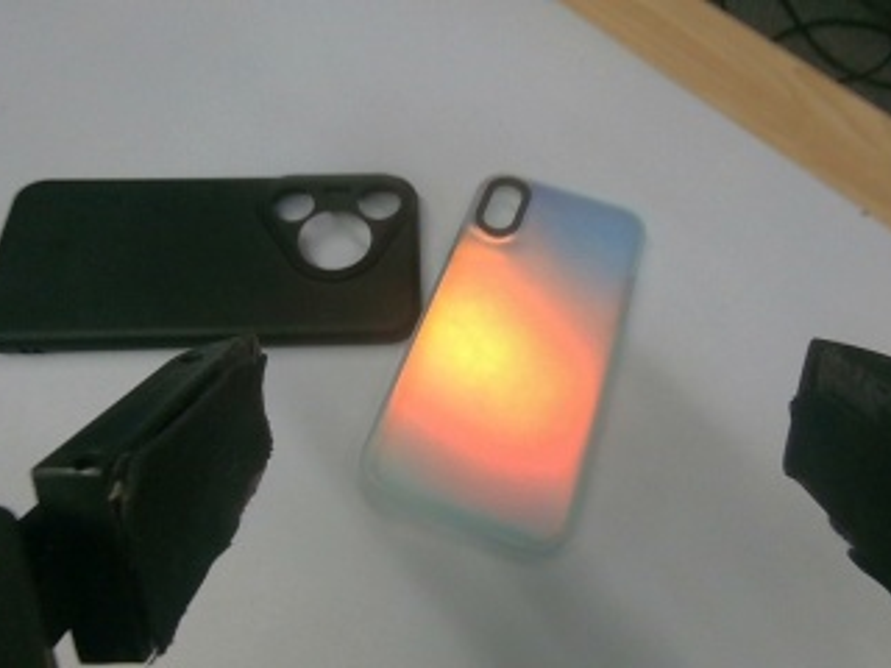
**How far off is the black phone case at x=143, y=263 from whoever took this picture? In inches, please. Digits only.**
9.1

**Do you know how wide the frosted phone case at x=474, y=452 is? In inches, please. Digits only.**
2.8

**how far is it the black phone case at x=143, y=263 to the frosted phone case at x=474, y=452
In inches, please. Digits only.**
5.7

